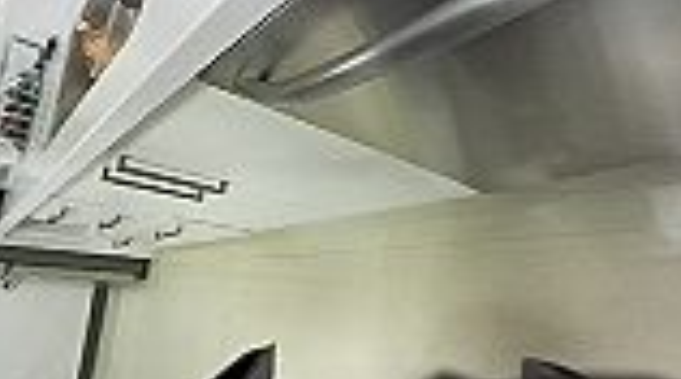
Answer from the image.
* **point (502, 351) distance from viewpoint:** 36.5 inches
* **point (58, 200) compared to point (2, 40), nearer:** point (58, 200)
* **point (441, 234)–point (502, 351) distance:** 12.9 inches
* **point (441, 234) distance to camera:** 43.3 inches
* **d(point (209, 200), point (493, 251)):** 31.1 inches
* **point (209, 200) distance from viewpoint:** 44.3 inches
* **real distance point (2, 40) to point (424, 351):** 76.5 inches
